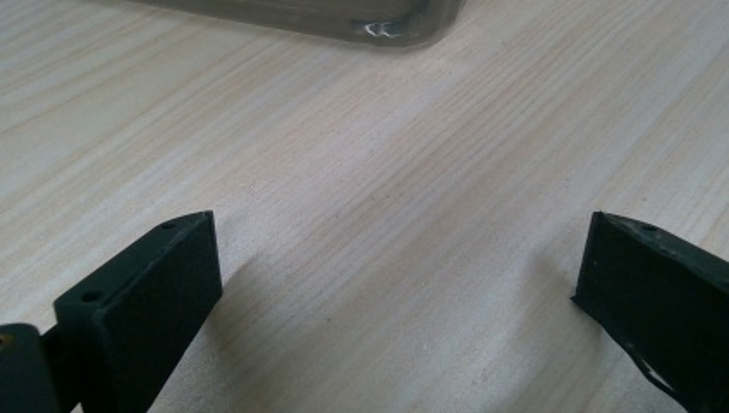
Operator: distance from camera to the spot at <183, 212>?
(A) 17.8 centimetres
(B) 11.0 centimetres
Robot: B
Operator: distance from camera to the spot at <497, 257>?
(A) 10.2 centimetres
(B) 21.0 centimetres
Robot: A
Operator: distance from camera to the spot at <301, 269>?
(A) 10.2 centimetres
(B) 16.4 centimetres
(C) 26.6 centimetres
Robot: A
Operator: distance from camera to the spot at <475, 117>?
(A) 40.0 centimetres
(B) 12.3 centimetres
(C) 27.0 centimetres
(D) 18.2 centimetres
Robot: B
